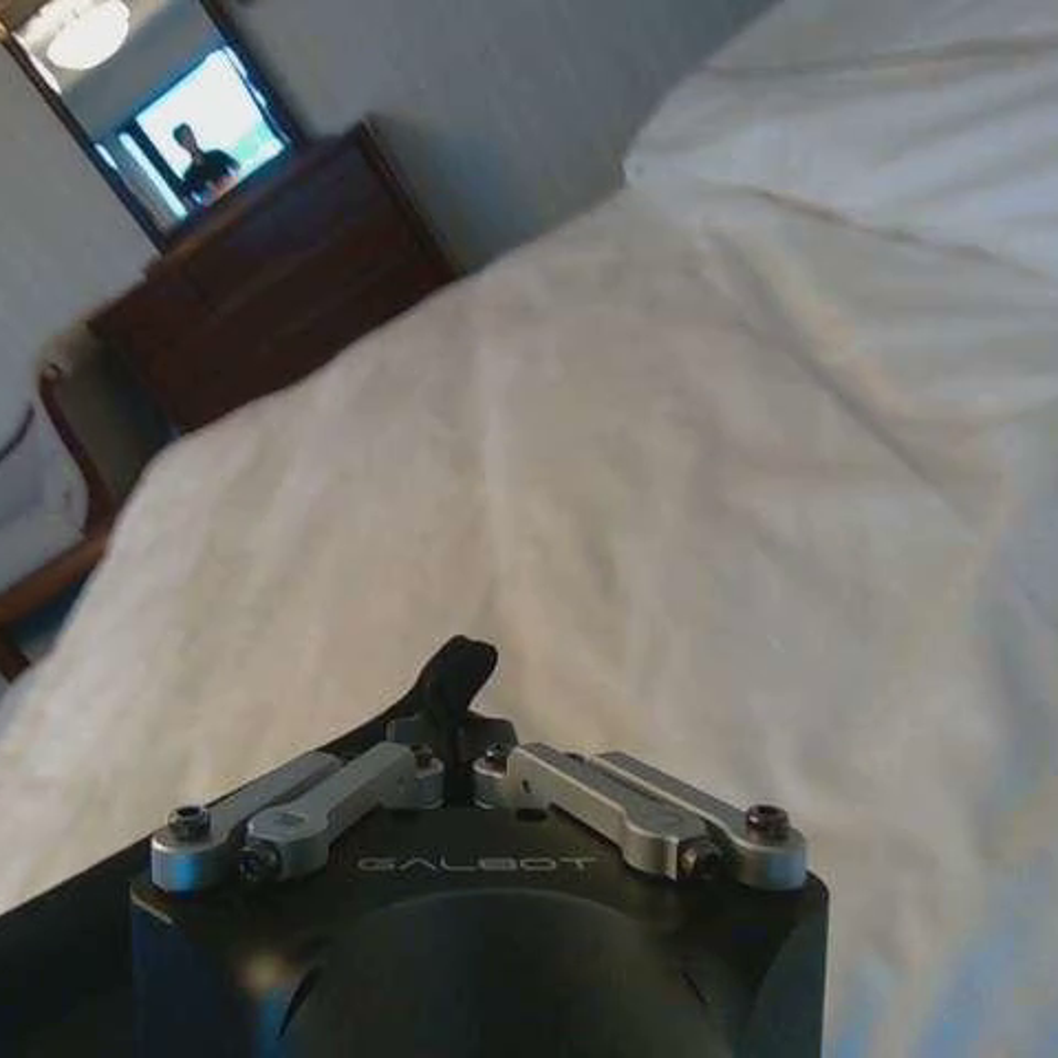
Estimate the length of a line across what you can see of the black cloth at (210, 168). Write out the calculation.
Real size ≈ 22.0 cm
Opposite edges: (182, 193), (227, 155)
Size in pixels = √((227 - 182)² + (193 - 155)²) = 59 px
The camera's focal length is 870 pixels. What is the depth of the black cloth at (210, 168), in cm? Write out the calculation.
Depth = focal length · real size / size in pixels = 870 · 22.0 / 59 = 324.4 cm
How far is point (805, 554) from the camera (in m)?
0.481
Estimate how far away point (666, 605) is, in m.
0.514
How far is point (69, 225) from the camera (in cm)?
327.4
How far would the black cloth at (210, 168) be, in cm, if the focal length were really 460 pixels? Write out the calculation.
Depth = focal length · real size / size in pixels = 460 · 22.0 / 59 = 171.5 cm
